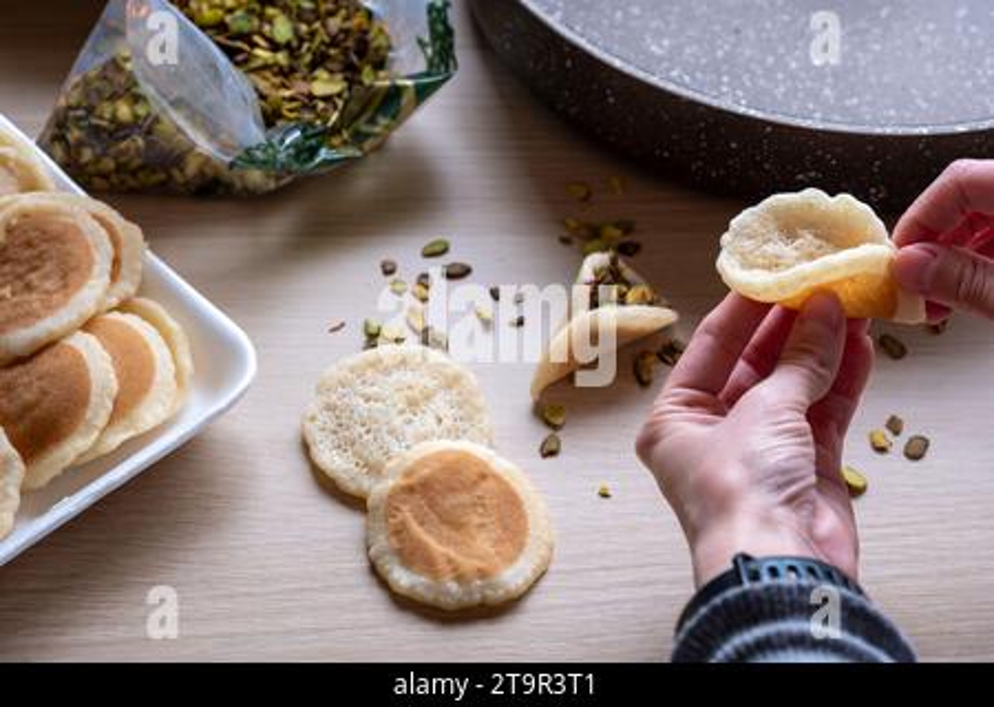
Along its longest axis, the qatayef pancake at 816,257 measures 8 centimeters.
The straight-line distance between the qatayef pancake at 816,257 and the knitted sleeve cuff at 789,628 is 17 centimeters.
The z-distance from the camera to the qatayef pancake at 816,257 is 73 centimeters.
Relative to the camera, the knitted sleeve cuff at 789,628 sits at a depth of 62 centimeters.
